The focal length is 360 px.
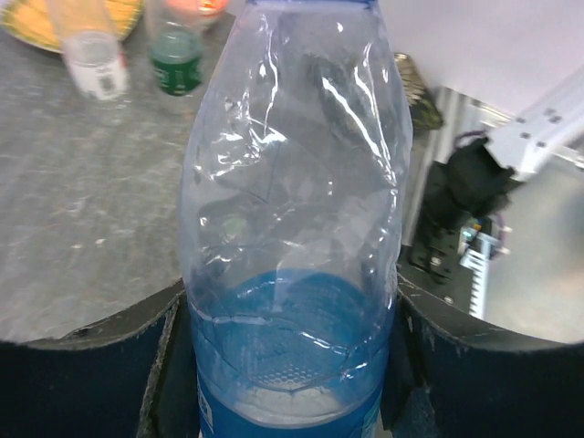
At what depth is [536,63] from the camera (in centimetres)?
60.9

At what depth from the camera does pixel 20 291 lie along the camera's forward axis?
381mm

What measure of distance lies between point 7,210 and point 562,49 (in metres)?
0.837

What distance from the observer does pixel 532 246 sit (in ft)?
1.825

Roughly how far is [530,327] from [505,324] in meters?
0.039

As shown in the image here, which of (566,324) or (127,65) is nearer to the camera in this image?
(566,324)

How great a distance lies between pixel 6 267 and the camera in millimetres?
389

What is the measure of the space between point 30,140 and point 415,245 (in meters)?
0.540

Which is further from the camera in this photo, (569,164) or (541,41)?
(569,164)

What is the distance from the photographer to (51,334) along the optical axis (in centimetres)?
36.8

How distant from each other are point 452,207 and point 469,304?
13.4 cm

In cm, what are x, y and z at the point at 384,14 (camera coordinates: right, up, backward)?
(15.6, 36.8, -63.3)

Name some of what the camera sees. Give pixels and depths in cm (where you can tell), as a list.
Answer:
- short bottle [91,64]: 41.1 cm
- yellow plate [36,23]: 54.5 cm
- blue-labelled bottle [292,228]
- green-labelled bottle [176,59]: 44.7 cm

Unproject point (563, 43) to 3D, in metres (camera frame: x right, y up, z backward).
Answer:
(0.429, 0.285, -0.571)

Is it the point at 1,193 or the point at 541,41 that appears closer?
the point at 1,193

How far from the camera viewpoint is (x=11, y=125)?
0.472m

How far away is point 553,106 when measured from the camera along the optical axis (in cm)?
37.0

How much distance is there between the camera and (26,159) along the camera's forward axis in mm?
454
